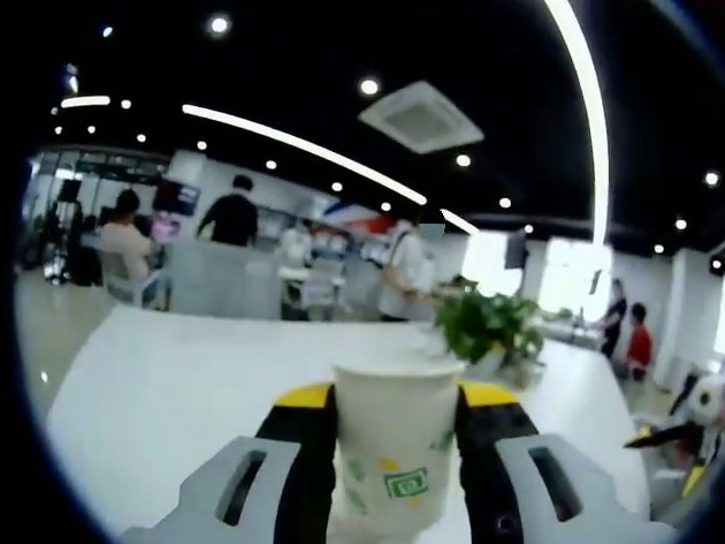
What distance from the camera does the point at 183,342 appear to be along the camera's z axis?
497mm

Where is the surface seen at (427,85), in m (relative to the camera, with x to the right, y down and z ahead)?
(0.470, -1.503, 1.501)

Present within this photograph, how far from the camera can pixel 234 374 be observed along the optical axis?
449 mm

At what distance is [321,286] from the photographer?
281.2 cm

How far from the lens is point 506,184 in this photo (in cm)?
328.2

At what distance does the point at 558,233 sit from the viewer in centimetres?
405.5

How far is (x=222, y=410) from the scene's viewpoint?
317 mm

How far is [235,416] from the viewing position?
31.6 cm

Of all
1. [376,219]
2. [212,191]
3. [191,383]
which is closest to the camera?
[191,383]

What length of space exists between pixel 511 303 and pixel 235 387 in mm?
767

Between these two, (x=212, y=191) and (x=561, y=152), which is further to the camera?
(x=212, y=191)

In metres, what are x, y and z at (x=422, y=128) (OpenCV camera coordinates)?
(0.577, -1.472, 2.142)

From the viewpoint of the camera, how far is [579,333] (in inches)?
79.81

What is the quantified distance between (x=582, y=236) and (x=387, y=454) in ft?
19.152

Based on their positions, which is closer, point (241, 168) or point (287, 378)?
point (287, 378)

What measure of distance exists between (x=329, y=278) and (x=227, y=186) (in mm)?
3211

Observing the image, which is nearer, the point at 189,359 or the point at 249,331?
the point at 189,359

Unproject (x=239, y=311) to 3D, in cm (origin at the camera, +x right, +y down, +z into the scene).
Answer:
(-47.2, 14.6, 84.6)

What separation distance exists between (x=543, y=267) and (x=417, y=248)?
4494 millimetres

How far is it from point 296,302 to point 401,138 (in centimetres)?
219.1

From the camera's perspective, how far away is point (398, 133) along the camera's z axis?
235.6 cm

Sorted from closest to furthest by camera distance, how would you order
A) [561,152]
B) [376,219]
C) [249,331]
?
[249,331], [561,152], [376,219]

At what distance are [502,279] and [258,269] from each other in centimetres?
520.4
